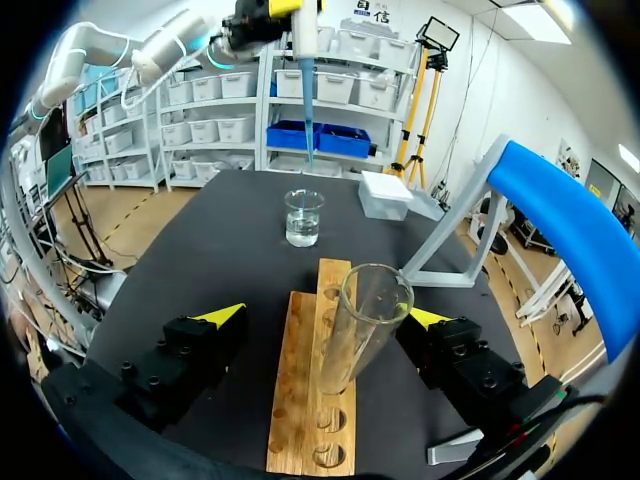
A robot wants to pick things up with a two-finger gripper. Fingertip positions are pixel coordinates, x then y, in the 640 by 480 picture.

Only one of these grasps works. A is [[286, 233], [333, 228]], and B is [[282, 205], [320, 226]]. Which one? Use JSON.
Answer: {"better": "B", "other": "slips"}

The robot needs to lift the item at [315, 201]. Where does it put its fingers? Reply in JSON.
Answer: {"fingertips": [[278, 212], [328, 215]]}

